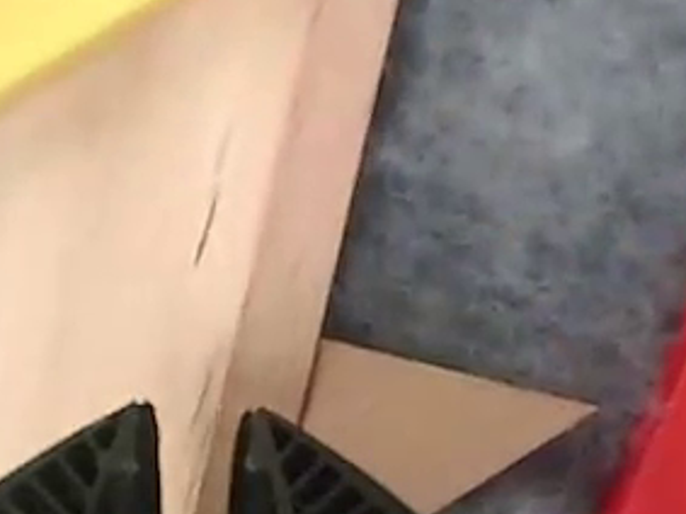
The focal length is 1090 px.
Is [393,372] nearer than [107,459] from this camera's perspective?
No

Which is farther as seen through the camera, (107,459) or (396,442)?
(396,442)

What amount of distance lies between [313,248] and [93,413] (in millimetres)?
36

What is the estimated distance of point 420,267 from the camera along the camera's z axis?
14.3cm

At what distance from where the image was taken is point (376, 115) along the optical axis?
143mm

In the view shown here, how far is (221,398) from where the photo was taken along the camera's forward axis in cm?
13.9

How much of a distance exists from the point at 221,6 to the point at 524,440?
0.07 m

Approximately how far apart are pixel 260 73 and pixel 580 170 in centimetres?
4.3

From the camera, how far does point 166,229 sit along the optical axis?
5.53 inches

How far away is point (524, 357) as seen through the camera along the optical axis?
143mm

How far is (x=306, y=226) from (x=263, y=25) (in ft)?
0.09

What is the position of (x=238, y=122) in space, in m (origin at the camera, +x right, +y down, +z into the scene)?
(-0.014, -0.017, 0.141)

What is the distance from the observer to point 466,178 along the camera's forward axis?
14.3 cm

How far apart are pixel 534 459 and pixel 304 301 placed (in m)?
0.04

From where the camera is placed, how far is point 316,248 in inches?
5.42

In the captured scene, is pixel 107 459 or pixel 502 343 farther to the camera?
pixel 502 343

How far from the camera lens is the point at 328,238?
0.452 ft

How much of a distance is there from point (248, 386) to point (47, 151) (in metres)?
0.04

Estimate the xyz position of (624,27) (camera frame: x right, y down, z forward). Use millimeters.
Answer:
(36, -29, 144)

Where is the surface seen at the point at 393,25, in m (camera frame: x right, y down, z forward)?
(0.006, -0.030, 0.143)

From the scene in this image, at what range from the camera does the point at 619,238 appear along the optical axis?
144mm
